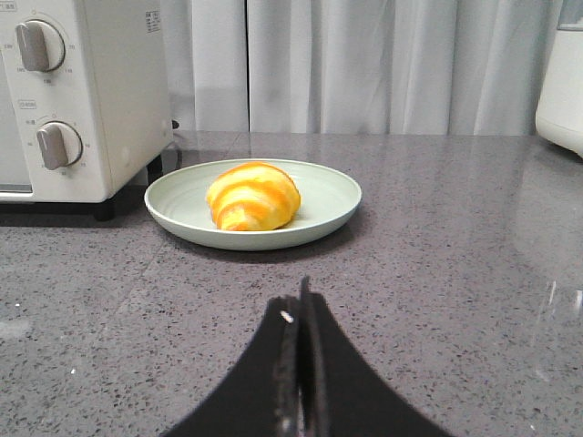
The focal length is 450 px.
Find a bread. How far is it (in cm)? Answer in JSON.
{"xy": [253, 196], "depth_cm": 36.7}
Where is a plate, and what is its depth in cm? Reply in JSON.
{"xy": [175, 200], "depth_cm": 42.7}
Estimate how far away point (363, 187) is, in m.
0.513
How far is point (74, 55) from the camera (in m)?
0.335
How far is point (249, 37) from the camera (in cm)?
71.1
